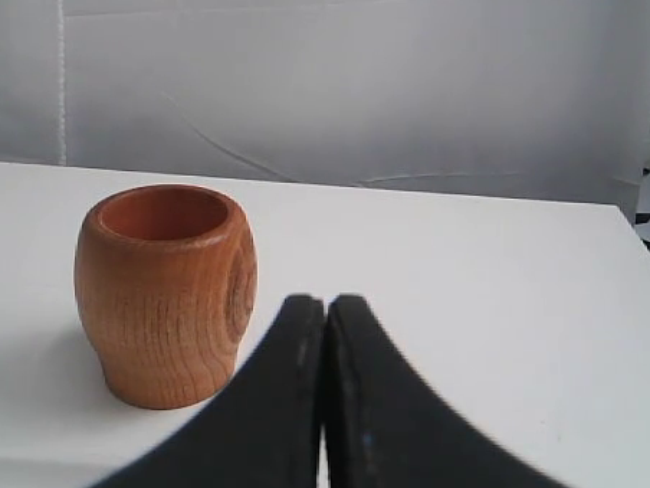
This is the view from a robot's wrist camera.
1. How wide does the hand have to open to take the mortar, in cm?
10.5 cm
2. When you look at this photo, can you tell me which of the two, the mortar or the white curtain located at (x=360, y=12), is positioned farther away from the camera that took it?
The white curtain
